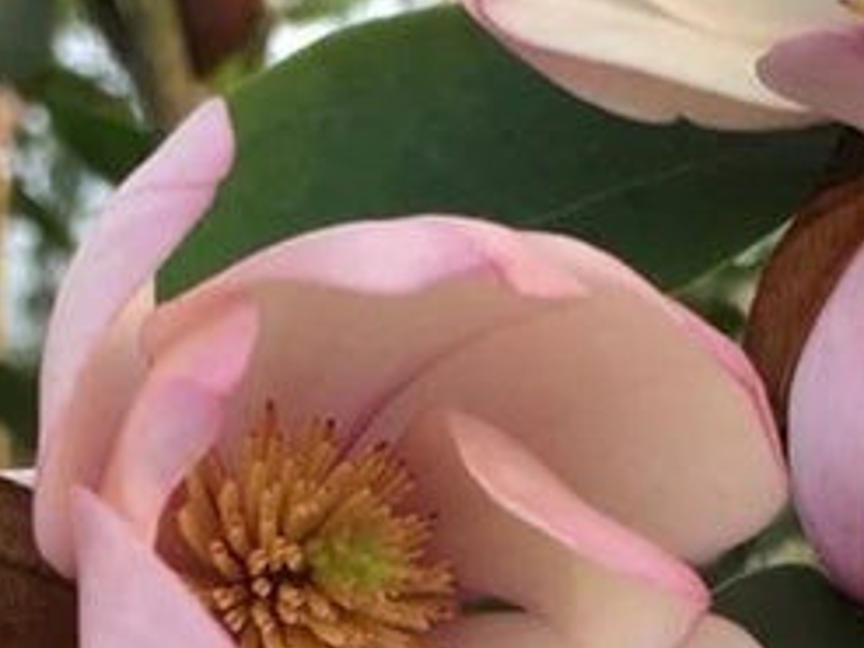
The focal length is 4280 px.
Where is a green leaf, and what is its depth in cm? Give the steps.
Location: (484, 159)
Edges: (239, 131), (813, 187)
Span in pixels = √((813 - 239)² + (187 - 131)²) = 577 px
Real span ≈ 4.6 cm
Distance from the camera = focal length · real span / span in pixels = 4280 · 4.6 / 577 = 34.1 cm
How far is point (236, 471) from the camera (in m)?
0.30
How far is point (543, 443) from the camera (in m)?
0.29
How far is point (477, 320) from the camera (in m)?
0.29
